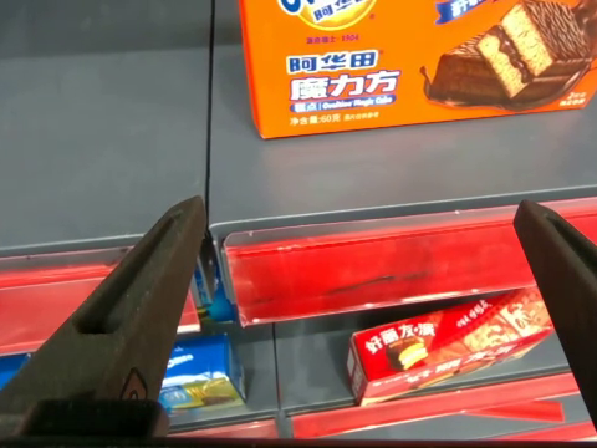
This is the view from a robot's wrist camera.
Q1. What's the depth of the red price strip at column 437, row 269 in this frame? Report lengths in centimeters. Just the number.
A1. 18.9

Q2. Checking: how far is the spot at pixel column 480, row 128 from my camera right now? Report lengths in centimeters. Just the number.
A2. 21.1

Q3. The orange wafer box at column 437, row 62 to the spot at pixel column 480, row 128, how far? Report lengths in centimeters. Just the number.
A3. 5.0

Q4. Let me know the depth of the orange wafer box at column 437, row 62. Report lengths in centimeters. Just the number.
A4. 18.3

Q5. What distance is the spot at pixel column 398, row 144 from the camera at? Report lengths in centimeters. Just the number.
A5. 20.6

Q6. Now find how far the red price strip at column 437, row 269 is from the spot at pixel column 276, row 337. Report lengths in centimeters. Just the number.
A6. 44.0

